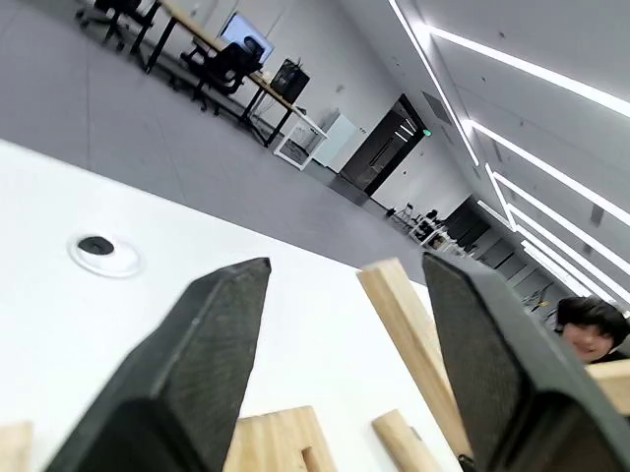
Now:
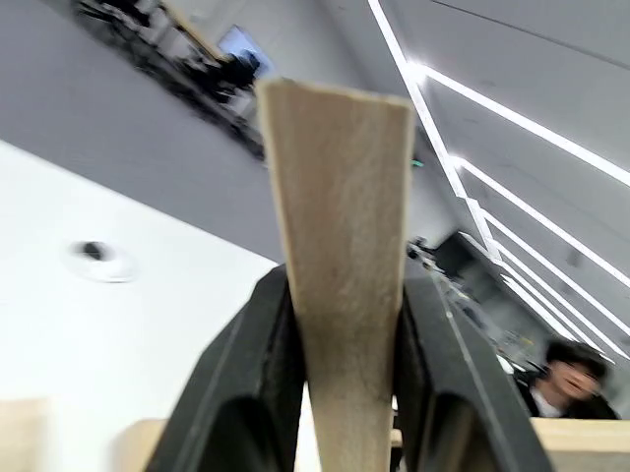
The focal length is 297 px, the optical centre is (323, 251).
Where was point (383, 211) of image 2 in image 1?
moved
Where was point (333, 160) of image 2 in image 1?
moved
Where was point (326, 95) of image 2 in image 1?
moved
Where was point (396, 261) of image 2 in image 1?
moved
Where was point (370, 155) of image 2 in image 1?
moved
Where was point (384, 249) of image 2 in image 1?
moved
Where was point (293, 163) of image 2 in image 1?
moved
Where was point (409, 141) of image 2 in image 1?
moved
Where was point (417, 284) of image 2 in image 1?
on the gripper
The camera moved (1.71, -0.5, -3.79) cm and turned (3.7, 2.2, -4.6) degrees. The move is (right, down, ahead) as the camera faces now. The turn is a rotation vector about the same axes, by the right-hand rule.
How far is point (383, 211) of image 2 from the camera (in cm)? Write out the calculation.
Same point in image 1: it moved, so can't triangulate
Depth ≈ 5.8 cm
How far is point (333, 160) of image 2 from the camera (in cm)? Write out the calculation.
Same point in image 1: it moved, so can't triangulate
Depth ≈ 5.6 cm
